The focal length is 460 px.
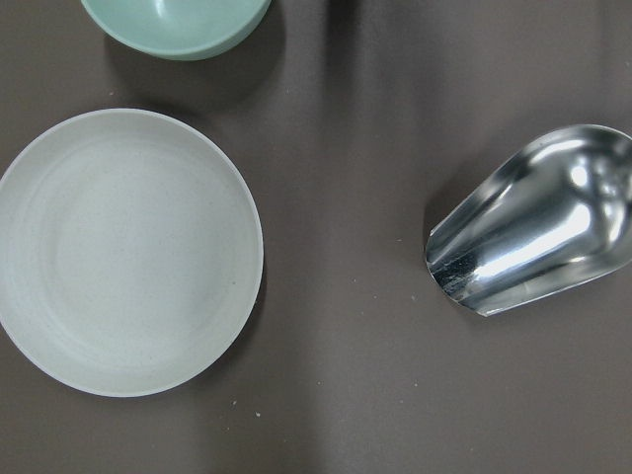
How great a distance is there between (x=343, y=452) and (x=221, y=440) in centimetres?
9.1

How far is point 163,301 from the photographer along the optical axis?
0.341 m

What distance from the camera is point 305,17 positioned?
0.334 m

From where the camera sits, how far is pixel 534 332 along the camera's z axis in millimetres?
329

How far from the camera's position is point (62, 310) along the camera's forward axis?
0.340 meters

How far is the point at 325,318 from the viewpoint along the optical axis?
336mm

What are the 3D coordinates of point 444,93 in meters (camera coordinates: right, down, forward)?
(0.092, -0.103, 0.330)

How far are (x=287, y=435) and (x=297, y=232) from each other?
5.94 inches

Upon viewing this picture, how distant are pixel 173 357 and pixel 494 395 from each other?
0.774 feet

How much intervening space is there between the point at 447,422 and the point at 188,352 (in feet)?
0.644

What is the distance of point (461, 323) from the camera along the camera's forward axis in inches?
13.05

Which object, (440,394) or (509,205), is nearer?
(509,205)

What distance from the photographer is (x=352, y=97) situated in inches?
13.11

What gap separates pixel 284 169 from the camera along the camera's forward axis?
0.337 m

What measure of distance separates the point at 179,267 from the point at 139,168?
0.259ft

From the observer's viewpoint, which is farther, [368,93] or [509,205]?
[368,93]

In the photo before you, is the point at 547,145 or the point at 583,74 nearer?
the point at 547,145

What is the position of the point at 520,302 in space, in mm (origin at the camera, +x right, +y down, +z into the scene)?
(137, 45, 308)

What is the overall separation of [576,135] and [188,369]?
30.6cm

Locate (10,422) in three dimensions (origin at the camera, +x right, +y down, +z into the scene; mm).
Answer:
(-235, 143, 348)

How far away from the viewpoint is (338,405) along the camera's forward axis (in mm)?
336
